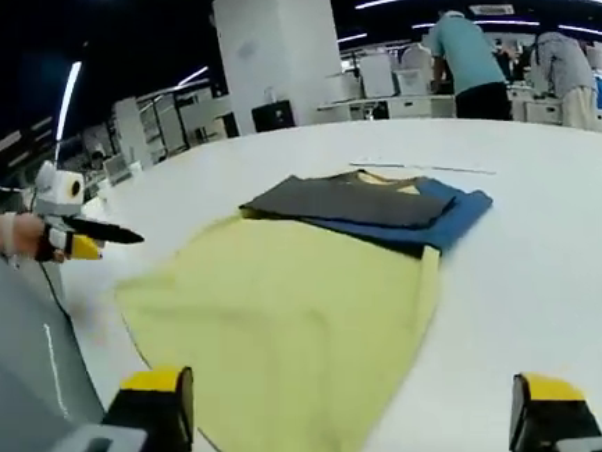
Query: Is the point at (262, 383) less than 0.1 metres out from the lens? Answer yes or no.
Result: No
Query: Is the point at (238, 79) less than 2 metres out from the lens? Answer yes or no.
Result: No
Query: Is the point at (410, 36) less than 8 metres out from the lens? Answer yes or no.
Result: Yes
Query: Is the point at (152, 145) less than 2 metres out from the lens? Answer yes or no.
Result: No
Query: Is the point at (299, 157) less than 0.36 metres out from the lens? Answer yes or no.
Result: No
